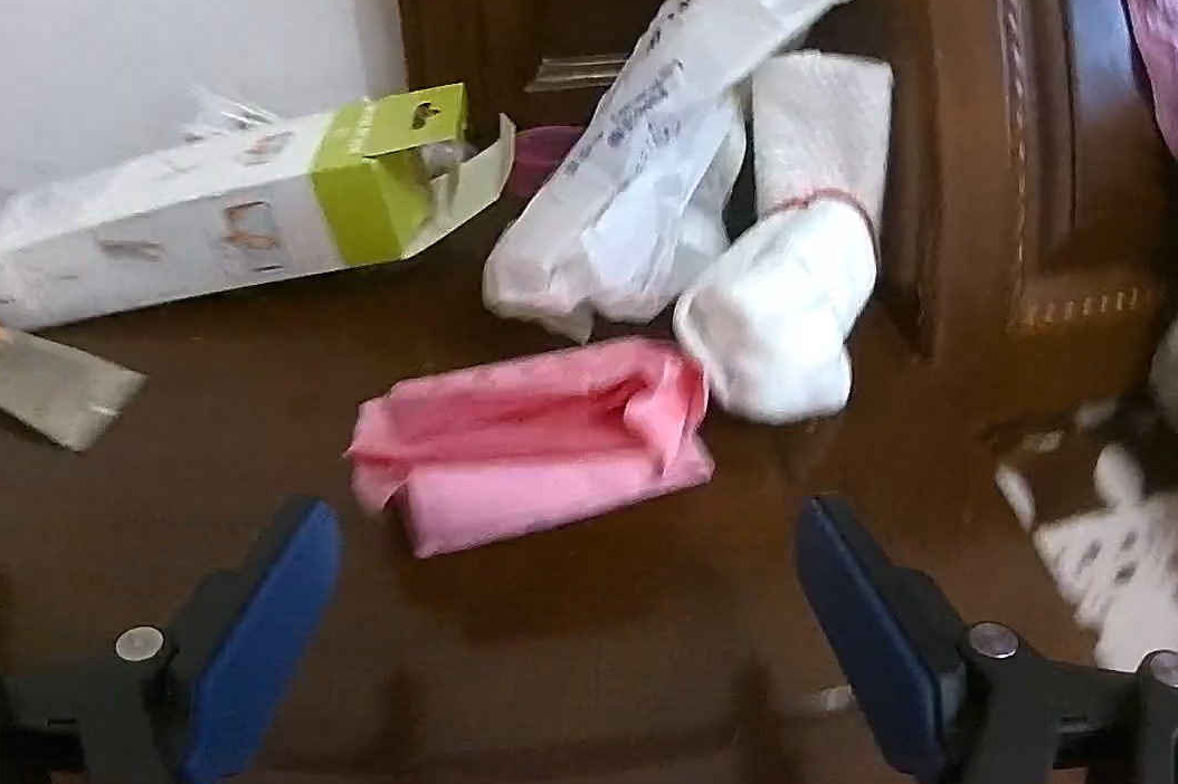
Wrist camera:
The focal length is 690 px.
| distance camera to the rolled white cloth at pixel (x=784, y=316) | 6.6 inches |
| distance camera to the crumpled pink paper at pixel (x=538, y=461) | 5.2 inches |
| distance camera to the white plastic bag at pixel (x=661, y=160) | 6.5 inches |
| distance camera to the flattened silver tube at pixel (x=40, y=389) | 7.4 inches |
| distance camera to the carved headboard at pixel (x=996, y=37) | 7.4 inches |
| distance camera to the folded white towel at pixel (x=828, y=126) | 8.3 inches |
